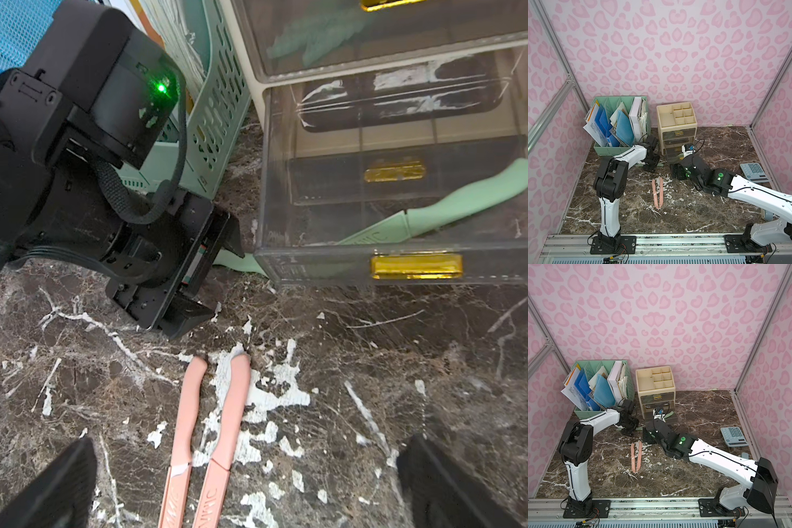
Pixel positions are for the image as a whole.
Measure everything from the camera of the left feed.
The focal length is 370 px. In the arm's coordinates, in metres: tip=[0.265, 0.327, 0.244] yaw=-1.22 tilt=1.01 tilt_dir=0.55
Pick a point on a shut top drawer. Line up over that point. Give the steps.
Shut top drawer: pixel (316, 35)
Spot straight below the gripper: (338, 472)
Gap right in the image ≈ 0.031 m (as if seen from straight overhead; perspective puts the point's pixel left of the landing spot)
Gap up in the image ≈ 0.212 m
Image right, in the arm's axes = (cos(yaw), sin(yaw)) = (cos(-1.22), sin(-1.22)) = (0.344, -0.939)
Image up, in the arm's axes = (-sin(yaw), cos(yaw)) = (0.939, 0.344)
Move = gap right × image right + gap up × image up = 0.031 × (0.344, -0.939) + 0.212 × (0.939, 0.344) = (0.210, 0.044) m
New position = tip + move = (0.265, 0.327) + (0.210, 0.044) = (0.475, 0.371) m
Length of the move = √(0.210² + 0.044²) = 0.215 m
Lined up to begin with (within 0.02 m)? 0.215 ≥ 0.02, so no
